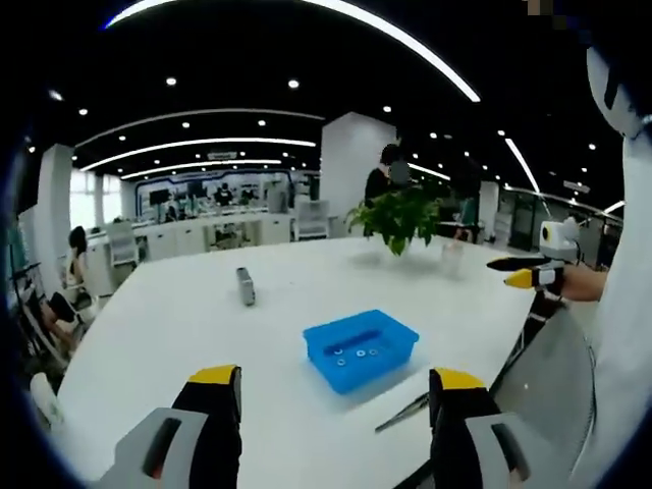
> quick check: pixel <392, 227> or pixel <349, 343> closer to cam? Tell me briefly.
Of pixel <392, 227> and pixel <349, 343>, the lower depth value goes to pixel <349, 343>.
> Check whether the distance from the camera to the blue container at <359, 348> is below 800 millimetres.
Yes.
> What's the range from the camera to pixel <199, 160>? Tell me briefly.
Pixel <199, 160> appears at a camera distance of 4088 millimetres.
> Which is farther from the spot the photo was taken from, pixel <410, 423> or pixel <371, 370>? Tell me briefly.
As for pixel <410, 423> and pixel <371, 370>, the farther away is pixel <371, 370>.
